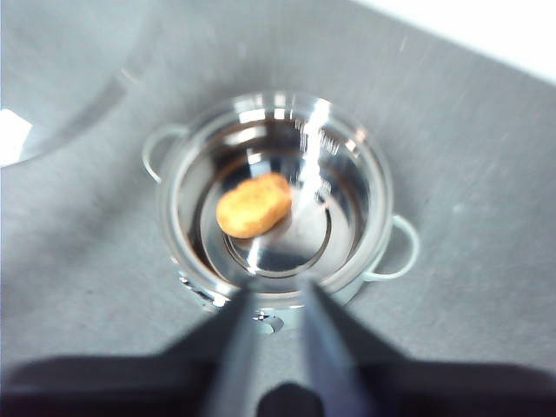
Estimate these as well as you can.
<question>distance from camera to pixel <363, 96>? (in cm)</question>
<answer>Approx. 60.2 centimeters.</answer>
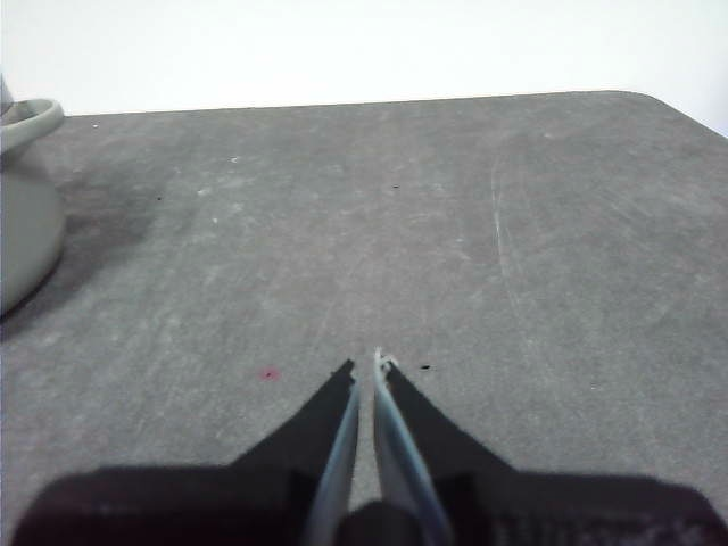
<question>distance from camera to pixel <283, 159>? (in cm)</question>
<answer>Approx. 55.9 centimeters.</answer>
